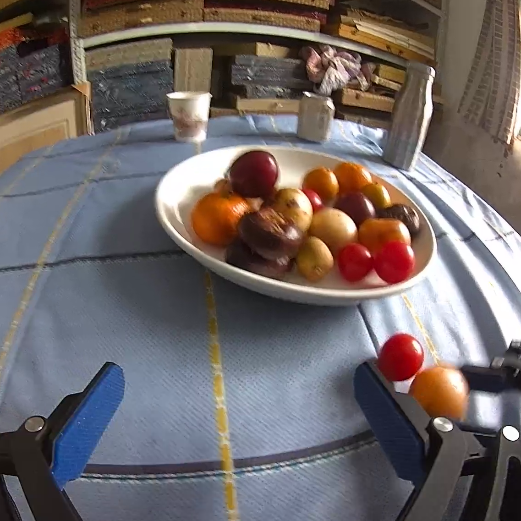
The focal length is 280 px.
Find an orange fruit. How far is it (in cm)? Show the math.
Location: (218, 213)
Edge pixels: (204, 241), (230, 193)
Size in the image = sqrt((230 - 204)**2 + (241 - 193)**2) = 55 px
Actual size ~ 4.0 cm
Distance from the camera = focal length * actual size / size in the image = 280 * 4.0 / 55 = 20.4 cm
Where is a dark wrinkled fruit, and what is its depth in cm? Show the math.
Location: (269, 233)
Edge pixels: (244, 216), (295, 253)
Size in the image = sqrt((295 - 244)**2 + (253 - 216)**2) = 63 px
Actual size ~ 3.8 cm
Distance from the camera = focal length * actual size / size in the image = 280 * 3.8 / 63 = 16.9 cm
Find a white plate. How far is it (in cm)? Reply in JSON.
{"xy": [192, 178], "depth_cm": 27.4}
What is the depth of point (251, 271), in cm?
17.5
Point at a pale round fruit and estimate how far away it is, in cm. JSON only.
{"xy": [332, 225], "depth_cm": 20.3}
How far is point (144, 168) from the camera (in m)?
0.350
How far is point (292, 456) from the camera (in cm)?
12.6
